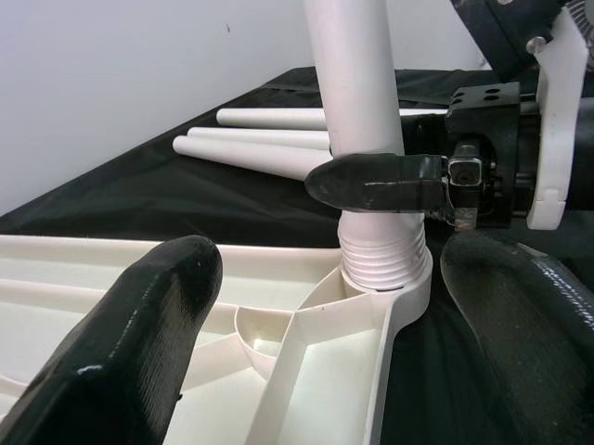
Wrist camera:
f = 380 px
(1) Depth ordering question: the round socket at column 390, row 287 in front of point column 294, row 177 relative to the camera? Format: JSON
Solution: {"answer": true}
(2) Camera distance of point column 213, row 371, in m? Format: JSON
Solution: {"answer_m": 0.207}
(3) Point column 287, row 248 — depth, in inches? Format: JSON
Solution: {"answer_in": 9.9}
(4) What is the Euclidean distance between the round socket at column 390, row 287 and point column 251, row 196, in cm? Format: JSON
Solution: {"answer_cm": 19.8}
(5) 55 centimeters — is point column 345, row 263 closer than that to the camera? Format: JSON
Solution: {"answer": true}
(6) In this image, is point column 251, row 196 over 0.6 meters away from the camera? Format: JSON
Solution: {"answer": false}
